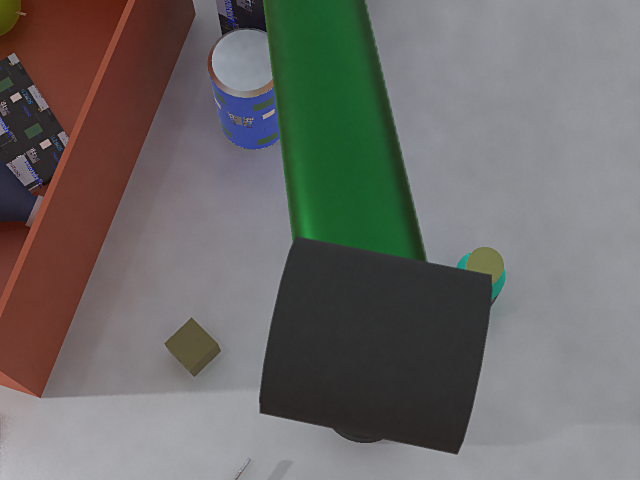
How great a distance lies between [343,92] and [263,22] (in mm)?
574

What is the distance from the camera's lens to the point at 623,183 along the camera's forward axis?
3.341 feet

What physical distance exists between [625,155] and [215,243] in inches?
15.50

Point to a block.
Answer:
[193, 347]

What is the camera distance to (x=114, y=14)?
107.3 centimetres

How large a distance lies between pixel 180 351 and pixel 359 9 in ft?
1.76

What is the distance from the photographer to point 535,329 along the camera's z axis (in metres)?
0.98

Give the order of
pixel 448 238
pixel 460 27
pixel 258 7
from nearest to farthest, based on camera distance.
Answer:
pixel 258 7, pixel 448 238, pixel 460 27

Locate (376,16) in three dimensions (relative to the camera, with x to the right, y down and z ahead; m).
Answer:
(0.056, -0.220, 1.074)

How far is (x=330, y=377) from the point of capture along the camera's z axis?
326mm

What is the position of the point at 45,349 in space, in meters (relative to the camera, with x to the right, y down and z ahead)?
(-0.235, 0.094, 0.932)

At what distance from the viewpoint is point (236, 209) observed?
1.01 m

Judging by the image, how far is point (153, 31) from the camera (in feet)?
3.15

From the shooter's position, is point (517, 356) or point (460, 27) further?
point (460, 27)

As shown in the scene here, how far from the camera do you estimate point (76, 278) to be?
957 mm

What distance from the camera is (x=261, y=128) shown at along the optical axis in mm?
983

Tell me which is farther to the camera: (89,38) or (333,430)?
(89,38)

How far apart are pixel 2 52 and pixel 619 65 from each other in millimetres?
600
